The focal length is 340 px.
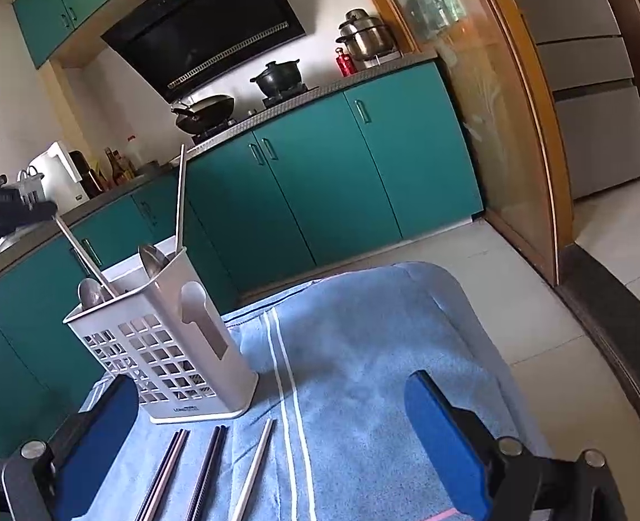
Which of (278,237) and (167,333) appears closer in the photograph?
(167,333)

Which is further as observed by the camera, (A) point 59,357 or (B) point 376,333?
(A) point 59,357

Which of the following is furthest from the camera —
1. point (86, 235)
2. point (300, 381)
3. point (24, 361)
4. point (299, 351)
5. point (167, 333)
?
point (86, 235)

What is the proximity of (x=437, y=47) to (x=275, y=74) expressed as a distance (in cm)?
75.2

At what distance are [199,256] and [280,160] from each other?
1.810 ft

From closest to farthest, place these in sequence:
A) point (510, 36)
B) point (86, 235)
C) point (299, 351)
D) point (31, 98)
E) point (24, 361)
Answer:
point (299, 351), point (24, 361), point (510, 36), point (86, 235), point (31, 98)

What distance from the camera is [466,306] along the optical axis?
351 millimetres

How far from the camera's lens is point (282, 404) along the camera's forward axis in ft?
0.97

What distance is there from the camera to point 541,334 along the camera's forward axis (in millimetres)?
817

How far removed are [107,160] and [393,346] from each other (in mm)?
1887

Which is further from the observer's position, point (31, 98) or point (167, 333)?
point (31, 98)

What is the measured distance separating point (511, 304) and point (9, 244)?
1517mm

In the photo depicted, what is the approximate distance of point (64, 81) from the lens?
4.433 ft

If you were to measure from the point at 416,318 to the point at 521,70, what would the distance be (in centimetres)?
78.3

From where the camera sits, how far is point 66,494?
0.05m

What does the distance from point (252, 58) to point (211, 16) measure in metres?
0.35

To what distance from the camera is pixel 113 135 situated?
176.4 cm

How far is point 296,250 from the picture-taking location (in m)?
1.62

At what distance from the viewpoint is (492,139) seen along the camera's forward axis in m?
1.09

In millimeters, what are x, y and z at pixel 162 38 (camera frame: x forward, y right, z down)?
(1392, -771, -1189)

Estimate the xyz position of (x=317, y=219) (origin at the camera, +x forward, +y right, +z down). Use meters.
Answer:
(1.544, -0.008, -0.186)

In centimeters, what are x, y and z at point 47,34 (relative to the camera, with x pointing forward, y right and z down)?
(114.4, -143.7, -132.5)

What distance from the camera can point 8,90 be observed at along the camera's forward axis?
1.04 metres
